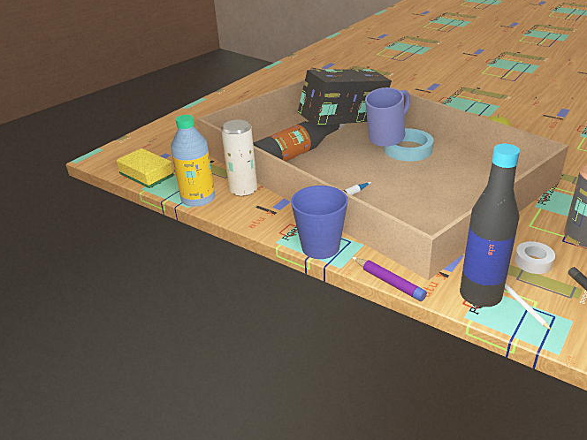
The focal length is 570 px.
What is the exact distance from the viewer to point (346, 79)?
1.13 meters

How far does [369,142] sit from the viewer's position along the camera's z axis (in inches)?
47.41

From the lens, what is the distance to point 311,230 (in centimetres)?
84.9

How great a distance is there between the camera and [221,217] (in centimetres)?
100.0

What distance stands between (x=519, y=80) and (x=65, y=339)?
175.5 centimetres

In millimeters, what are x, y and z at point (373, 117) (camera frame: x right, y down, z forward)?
(157, -201, 1100)

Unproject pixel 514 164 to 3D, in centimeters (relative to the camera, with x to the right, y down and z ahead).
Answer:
(26.6, -6.7, 67.1)

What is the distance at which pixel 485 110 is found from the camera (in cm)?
131.7

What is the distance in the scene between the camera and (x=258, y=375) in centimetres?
191.4

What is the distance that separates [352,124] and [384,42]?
0.61m

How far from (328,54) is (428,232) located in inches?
37.09

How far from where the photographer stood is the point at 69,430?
1.78 m

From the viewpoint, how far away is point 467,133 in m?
1.15

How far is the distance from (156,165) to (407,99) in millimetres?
520

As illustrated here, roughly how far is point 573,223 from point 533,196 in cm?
12.4

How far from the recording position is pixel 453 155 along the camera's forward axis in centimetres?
114.1

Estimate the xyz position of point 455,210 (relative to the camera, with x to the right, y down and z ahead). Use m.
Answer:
(0.283, -0.016, 0.975)

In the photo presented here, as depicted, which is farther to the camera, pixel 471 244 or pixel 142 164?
pixel 142 164

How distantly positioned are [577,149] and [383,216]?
0.55 metres
